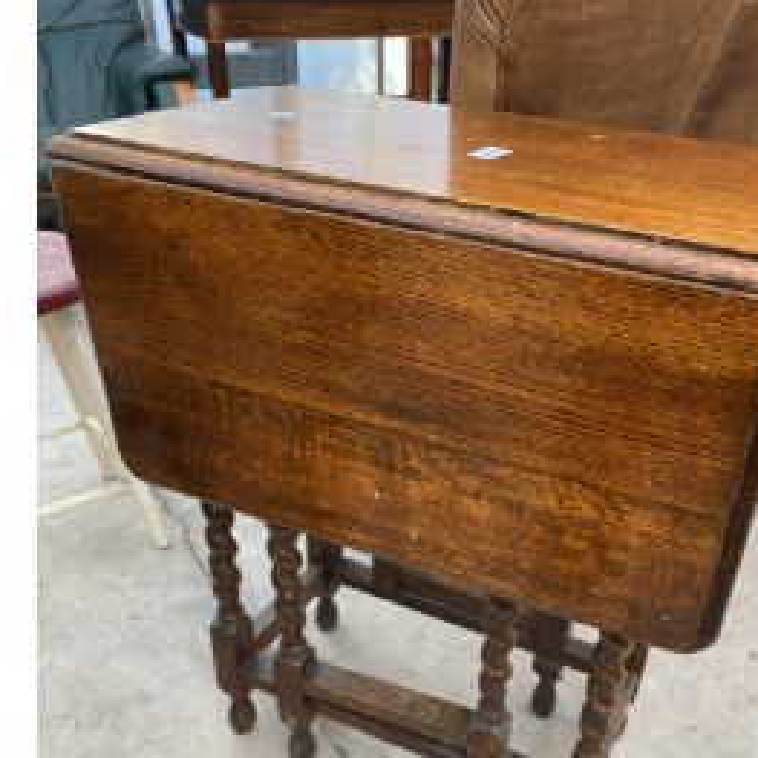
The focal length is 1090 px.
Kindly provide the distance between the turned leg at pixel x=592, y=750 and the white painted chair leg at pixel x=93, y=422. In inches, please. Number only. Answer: 33.4
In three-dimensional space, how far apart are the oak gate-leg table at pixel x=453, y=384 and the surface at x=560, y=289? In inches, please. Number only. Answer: 4.4
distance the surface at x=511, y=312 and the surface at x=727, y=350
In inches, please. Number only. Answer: 5.8
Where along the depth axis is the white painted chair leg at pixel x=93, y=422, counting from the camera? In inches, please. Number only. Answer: 58.4
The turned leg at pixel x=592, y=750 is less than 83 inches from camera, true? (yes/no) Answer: Yes.
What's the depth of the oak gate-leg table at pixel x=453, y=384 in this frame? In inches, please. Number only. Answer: 31.0
